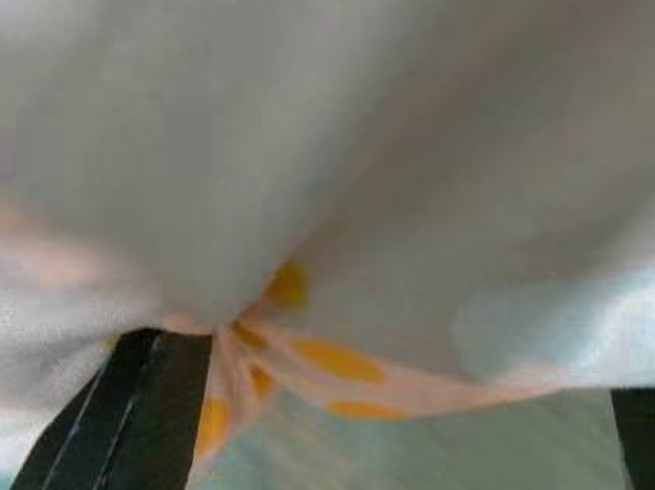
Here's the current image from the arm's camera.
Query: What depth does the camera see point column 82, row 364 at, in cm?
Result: 8.6 cm
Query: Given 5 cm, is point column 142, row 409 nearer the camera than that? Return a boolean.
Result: false
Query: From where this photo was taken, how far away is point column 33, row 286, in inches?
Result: 3.1 in
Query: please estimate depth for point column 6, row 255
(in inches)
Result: 3.0 in
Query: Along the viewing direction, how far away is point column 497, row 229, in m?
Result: 0.071 m
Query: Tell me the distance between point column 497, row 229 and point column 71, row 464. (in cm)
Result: 5.4 cm
